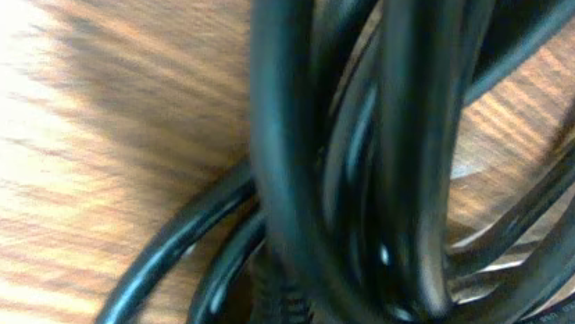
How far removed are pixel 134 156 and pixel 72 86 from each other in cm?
1.3

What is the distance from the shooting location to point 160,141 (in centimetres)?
7.2

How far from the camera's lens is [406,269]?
8.6 cm

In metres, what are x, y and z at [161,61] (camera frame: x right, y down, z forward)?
(-0.018, -0.015, 0.067)

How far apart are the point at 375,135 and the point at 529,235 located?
0.07 meters

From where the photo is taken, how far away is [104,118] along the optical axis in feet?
0.22

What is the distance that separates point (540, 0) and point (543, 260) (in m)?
0.06

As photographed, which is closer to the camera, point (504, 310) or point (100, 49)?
point (100, 49)

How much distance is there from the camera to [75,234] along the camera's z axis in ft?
0.24

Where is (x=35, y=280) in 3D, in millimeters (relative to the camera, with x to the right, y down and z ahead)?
(-42, 20, 74)

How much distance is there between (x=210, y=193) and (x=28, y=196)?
28 millimetres

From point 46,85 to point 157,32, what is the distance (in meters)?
0.02

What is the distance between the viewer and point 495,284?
0.371ft

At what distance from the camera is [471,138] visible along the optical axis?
96 millimetres

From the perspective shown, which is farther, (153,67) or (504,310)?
(504,310)

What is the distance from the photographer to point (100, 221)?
74mm

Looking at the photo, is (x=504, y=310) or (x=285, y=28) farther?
(x=504, y=310)

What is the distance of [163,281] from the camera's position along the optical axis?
0.08 metres

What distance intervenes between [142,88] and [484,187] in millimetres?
78

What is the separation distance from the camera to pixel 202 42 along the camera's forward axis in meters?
0.07

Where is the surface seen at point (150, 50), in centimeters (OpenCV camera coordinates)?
(-2.0, -1.6, 6.6)
